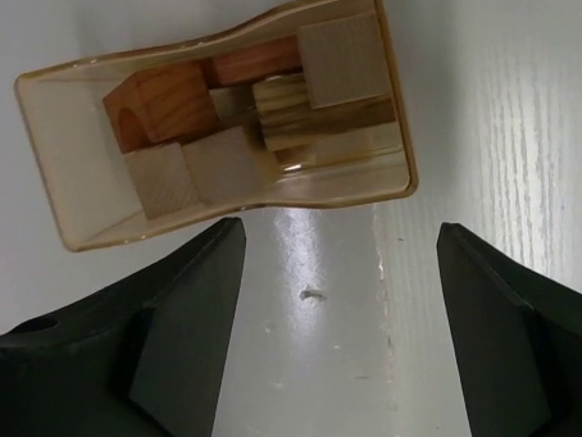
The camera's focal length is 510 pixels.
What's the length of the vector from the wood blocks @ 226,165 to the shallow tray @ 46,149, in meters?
0.078 m.
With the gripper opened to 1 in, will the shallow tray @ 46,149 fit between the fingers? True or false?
False.
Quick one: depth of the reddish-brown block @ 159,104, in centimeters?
20.5 cm.
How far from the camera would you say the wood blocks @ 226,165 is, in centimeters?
21.6 cm.
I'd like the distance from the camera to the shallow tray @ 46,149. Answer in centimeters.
21.5 cm.
